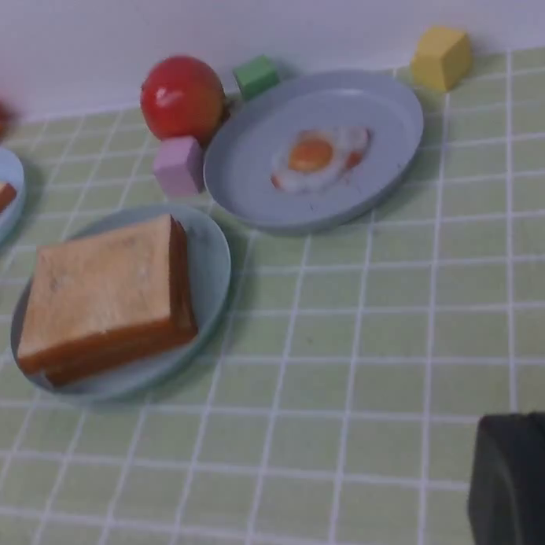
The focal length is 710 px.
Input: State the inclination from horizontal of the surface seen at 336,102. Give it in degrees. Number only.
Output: 8
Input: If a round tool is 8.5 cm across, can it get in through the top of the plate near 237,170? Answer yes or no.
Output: Yes.
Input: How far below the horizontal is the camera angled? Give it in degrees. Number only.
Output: 45
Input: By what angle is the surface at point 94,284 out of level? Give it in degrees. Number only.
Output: 2
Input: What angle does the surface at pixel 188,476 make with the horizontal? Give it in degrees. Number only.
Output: 0
